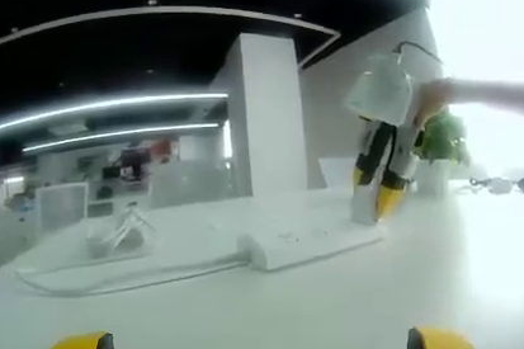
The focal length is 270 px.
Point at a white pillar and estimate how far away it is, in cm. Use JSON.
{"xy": [258, 75], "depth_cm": 298.8}
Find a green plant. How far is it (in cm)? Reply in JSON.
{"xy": [443, 132], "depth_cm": 72.4}
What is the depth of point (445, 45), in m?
1.28
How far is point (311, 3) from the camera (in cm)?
214.3
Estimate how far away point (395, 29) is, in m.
1.65
